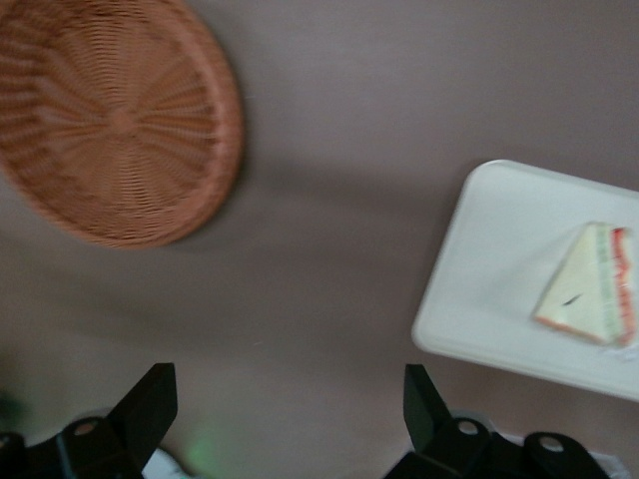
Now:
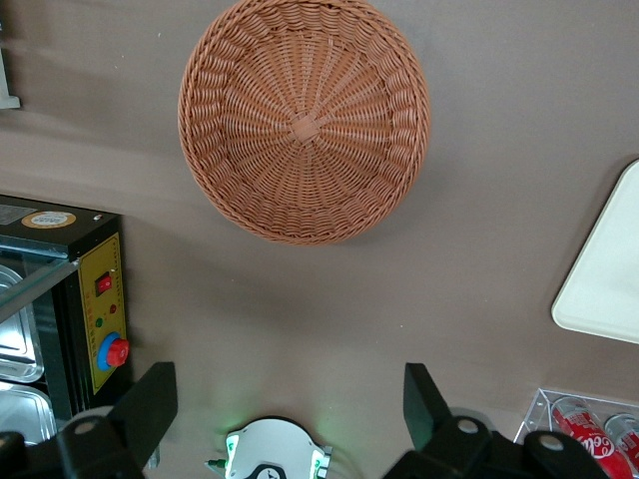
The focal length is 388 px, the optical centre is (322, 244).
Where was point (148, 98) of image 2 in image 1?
out of view
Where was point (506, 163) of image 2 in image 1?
[345, 164]
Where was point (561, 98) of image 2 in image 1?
[393, 94]
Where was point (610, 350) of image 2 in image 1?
[485, 376]
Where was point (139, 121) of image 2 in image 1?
out of view
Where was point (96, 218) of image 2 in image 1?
out of view
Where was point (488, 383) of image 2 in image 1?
[360, 410]
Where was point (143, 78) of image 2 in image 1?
out of view
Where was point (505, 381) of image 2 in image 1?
[378, 408]
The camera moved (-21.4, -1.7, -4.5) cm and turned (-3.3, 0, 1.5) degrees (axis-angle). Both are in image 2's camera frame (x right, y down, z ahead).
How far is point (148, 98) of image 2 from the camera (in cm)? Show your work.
In image 1: out of view, so can't triangulate
Estimated depth ≈ 50.3 cm
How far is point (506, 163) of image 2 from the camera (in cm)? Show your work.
In image 1: (345, 164)
Lens distortion: small
Corrected for the turn = (345, 164) rotated by (3.3, 0, -1.5) degrees = (343, 140)
Parallax in x = 343 − 506 = -163 px
Pixels from centre = 343 − 322 = 21 px
Depth = (focal length × move right − pixels from centre × move ahead) ÷ parallax = (388 × (-21.4) − 21 × (-4.5)) ÷ (-163) = (-8303.2 − (-94.5)) ÷ (-163) = -8208.7 ÷ (-163) = 50.4 cm
